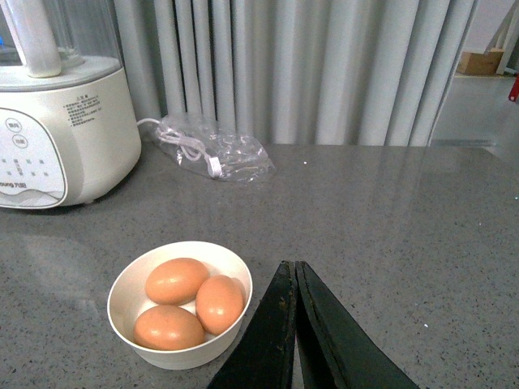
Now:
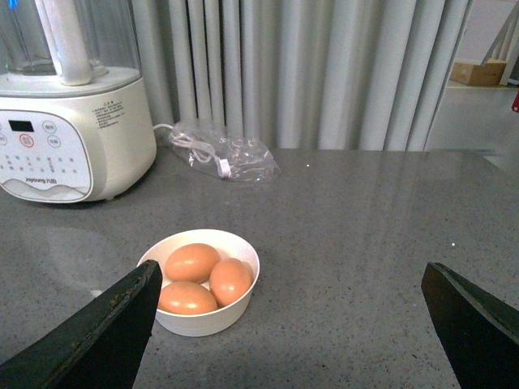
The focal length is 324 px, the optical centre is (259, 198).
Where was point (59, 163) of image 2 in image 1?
[28, 165]
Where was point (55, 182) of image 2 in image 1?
[25, 187]
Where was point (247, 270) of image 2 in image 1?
[239, 289]
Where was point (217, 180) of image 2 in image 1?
[208, 180]
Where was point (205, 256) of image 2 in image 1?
[191, 273]
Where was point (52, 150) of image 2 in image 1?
[18, 151]
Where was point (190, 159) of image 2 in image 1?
[179, 156]
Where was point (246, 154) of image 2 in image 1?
[239, 152]
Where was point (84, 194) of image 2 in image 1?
[58, 199]
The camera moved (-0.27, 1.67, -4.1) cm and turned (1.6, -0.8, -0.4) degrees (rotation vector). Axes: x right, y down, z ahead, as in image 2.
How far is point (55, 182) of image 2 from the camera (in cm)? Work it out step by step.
Same point in image 1: (25, 187)
Lens distortion: small
With the camera's turn undone = (25, 187) rotated by (-1.6, 0.8, 0.4) degrees = (32, 195)
Disparity in x = 32 - 55 = -23 px
Pixels from centre = 32 - 259 = -227 px
Depth = (focal length * move right - pixels from centre * move ahead) / disparity = (324 * (-0.27) - (-227) * (-4.1)) / (-23) = (-87.48 - 930.7) / (-23) = -1018.18 / (-23) = 44.3 cm
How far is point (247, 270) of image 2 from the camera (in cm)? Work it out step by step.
Same point in image 1: (239, 289)
Lens distortion: small
With the camera's turn undone = (239, 289) rotated by (-1.6, 0.8, 0.4) degrees = (243, 299)
Disparity in y = 299 - 270 = 29 px
Pixels from centre = 299 - 198 = 101 px
Depth = (focal length * move down - pixels from centre * move ahead) / disparity = (324 * 1.67 - 101 * (-4.1)) / 29 = (541.08 - (-414.1)) / 29 = 955.18 / 29 = 32.9 cm
